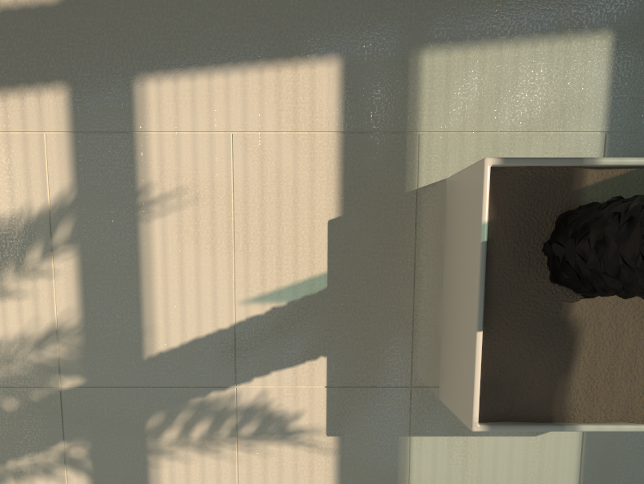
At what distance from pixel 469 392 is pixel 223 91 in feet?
5.48

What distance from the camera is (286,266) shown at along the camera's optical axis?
3.26 metres

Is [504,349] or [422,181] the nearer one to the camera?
[504,349]

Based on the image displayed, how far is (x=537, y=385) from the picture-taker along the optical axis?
2677 mm

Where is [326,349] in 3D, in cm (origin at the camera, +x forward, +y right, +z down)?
(326, 2, 49)

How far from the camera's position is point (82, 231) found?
3.24 metres

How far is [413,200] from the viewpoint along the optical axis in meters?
3.29

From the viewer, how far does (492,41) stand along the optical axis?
332 cm

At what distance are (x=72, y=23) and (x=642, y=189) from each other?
2410mm

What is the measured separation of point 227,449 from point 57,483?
2.75 feet

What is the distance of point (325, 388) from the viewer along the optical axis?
326 cm

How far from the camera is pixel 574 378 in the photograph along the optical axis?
2.68 m

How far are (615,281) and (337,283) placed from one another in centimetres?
133

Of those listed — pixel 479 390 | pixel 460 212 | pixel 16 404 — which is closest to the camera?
pixel 479 390

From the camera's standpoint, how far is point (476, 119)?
3.31m

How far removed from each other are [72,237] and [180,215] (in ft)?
1.63

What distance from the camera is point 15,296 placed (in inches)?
127

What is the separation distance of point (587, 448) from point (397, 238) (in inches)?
53.0

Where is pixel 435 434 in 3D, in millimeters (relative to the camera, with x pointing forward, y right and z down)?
(3270, 543, 898)

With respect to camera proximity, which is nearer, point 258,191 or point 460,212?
point 460,212

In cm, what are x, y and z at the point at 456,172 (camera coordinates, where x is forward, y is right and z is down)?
(330, 59, -30)

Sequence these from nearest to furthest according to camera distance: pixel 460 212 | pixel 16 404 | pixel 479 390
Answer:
pixel 479 390 → pixel 460 212 → pixel 16 404

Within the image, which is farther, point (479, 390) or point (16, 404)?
point (16, 404)
